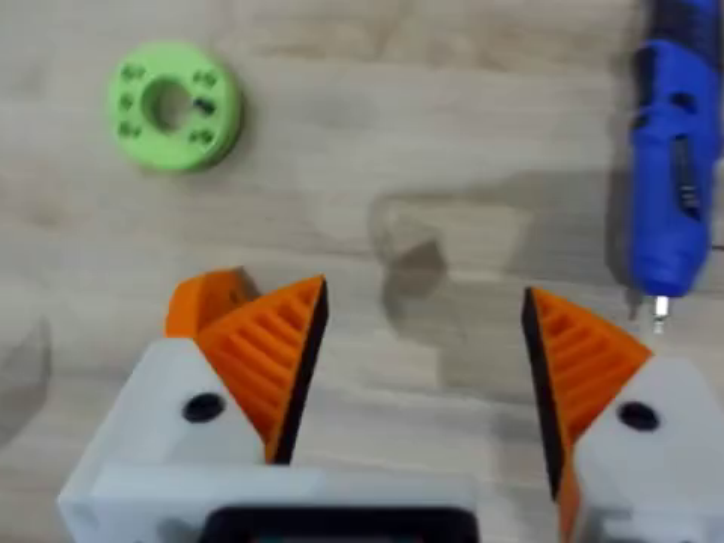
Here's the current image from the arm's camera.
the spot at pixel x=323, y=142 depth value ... 38.5 centimeters.
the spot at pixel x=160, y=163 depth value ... 38.3 centimeters.
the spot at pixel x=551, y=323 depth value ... 18.1 centimeters.
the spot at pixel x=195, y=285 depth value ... 34.7 centimeters.
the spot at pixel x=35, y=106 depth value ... 41.8 centimeters.
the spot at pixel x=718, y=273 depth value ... 34.8 centimeters.
